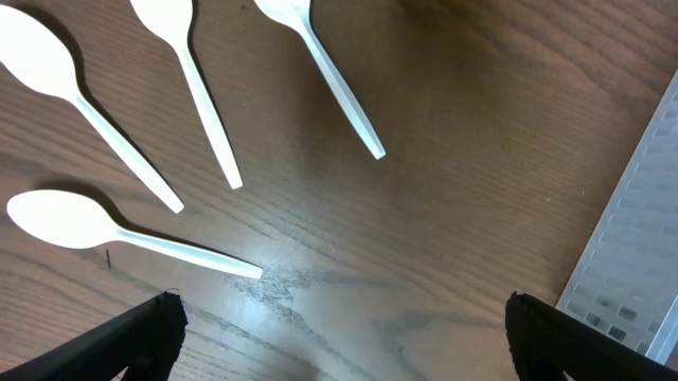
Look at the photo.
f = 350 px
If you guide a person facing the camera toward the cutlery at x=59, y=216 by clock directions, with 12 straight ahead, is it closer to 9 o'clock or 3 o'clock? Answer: 3 o'clock.
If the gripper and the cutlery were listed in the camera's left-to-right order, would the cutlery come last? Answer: No.
